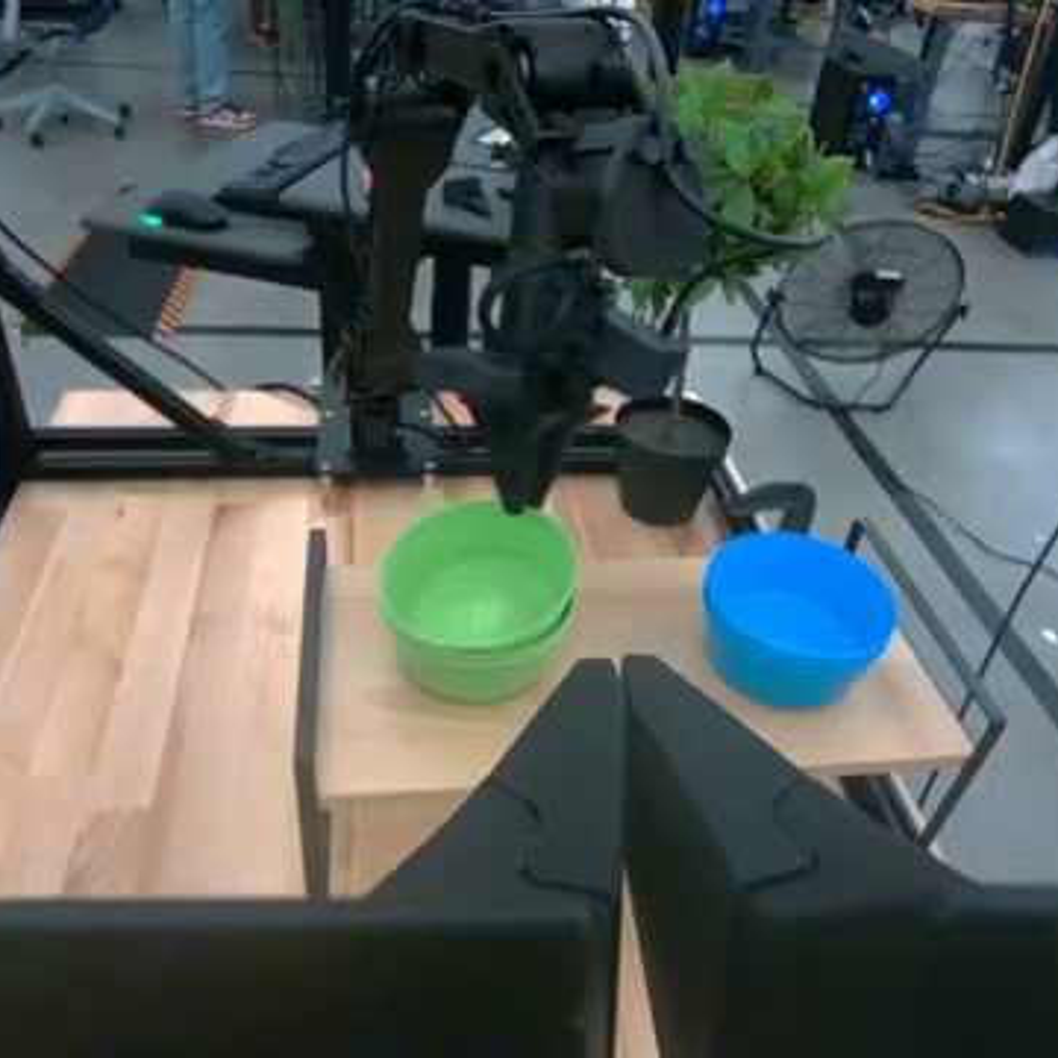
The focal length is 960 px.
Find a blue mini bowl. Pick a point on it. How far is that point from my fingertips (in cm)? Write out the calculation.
Where the fingertips would meet: at (622, 696), depth: about 10.9 cm
Blue mini bowl: at (794, 598), depth: about 63.1 cm
Forward = object depth - fingertip depth = 63.1 - 10.9 = 52.2 cm
Right of the fingertips: about 16.5 cm
Down from the fingertips: about 2.4 cm
Distance = sqrt(forward^2 + right^2 + down^2) = sqrt(52.2^2 + 16.5^2 + 2.4^2) = 54.8 cm
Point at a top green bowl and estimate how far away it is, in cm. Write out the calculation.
Position in the image: (483, 562)
Edge pixels: (383, 577), (574, 577)
Span in the image = 574 - 383 = 191 px
True span: about 11.9 cm
Distance from the camera = focal length * true span / span in the image = 960 * 11.9 / 191 = 59.8 cm
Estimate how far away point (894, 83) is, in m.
4.885
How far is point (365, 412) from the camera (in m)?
0.989
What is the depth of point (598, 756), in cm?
7.8
